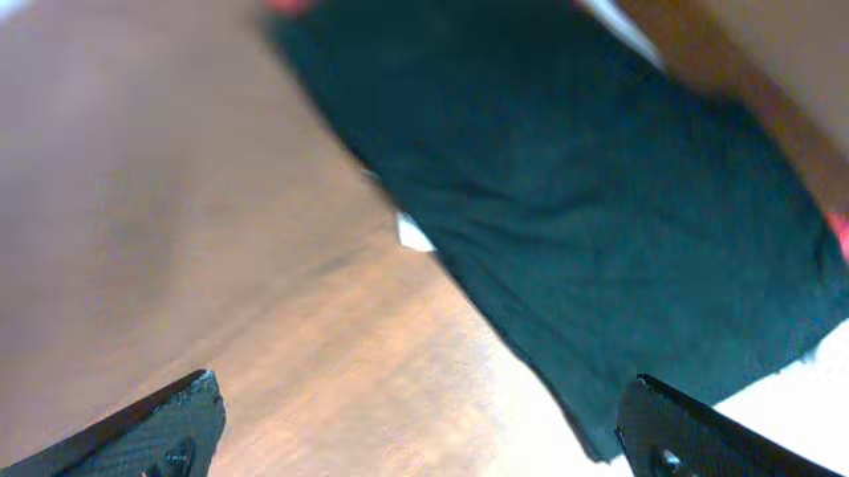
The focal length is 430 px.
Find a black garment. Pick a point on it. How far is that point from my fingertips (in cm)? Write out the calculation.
Where the fingertips would meet: at (419, 394), depth ≈ 9.5 cm
Black garment: at (600, 191), depth ≈ 40.0 cm
Forward = object depth - fingertip depth = 40.0 - 9.5 = 30.5 cm
Right of the fingertips ≈ 16.8 cm
Down from the fingertips ≈ -7.7 cm
Distance = √(forward² + right² + down²) = √(30.5² + 16.8² + (-7.7)²) = 35.7 cm
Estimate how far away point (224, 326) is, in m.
0.394
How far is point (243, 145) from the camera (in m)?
0.410
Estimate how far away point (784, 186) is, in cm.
39.7
